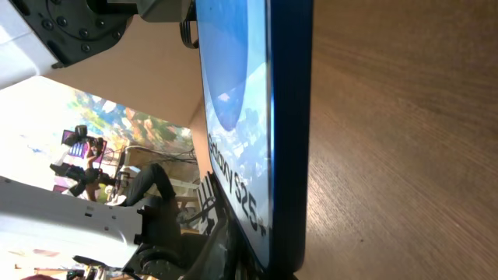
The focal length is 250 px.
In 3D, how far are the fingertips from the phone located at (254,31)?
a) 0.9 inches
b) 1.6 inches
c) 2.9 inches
c)
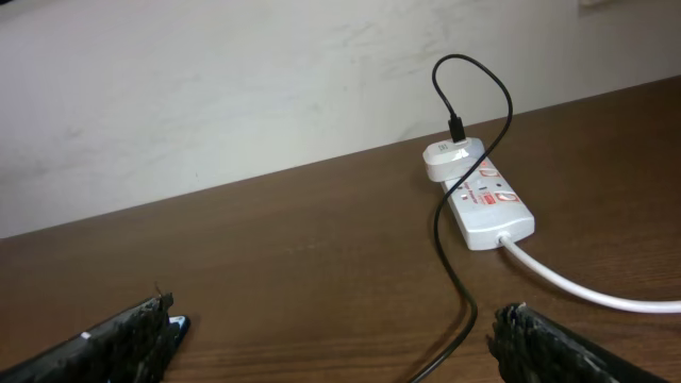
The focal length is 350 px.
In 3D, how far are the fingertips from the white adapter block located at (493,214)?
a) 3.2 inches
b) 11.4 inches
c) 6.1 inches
b)
